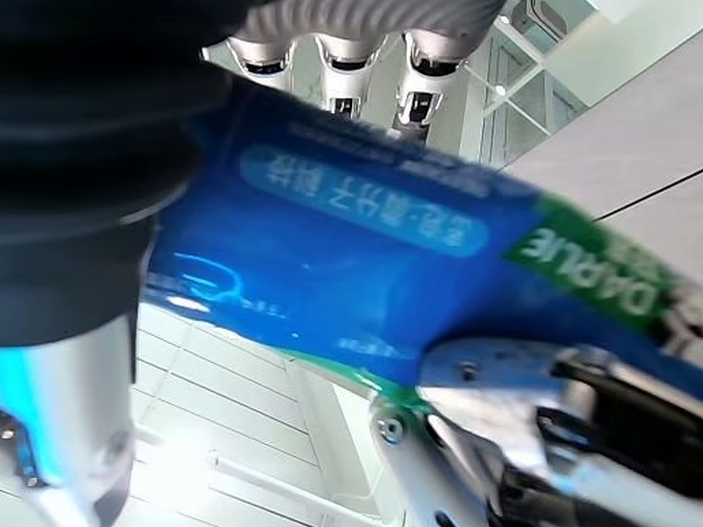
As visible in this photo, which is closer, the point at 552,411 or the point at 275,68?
the point at 552,411

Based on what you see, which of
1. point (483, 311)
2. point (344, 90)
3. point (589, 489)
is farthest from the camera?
point (344, 90)

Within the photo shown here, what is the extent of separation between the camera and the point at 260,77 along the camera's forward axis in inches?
4.81

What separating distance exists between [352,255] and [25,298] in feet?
0.21

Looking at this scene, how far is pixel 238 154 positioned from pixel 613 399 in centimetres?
8.8

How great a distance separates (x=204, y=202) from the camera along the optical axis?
0.09m

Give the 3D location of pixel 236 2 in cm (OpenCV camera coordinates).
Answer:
(-1.6, -3.7, 6.0)

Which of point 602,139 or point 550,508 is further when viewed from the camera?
point 602,139

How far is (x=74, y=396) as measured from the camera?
0.227 feet

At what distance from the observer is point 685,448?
0.257 ft

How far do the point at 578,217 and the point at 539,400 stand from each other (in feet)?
0.17

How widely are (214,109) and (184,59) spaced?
31 mm

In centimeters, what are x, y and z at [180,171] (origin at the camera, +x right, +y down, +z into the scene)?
(-2.9, -1.5, 7.0)

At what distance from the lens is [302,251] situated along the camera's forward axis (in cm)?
10.0

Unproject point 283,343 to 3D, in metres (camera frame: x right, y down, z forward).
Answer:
(-0.017, 0.020, 0.105)

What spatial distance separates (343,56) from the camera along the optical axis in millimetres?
138

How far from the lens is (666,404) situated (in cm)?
8.1

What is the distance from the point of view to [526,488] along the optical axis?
0.10 metres

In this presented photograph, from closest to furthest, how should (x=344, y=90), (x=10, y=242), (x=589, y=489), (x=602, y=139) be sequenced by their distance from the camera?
(x=10, y=242)
(x=589, y=489)
(x=344, y=90)
(x=602, y=139)

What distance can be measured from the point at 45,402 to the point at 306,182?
0.07 meters

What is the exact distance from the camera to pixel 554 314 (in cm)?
10.5

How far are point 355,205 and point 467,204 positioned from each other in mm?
28

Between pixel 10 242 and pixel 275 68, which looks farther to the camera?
pixel 275 68
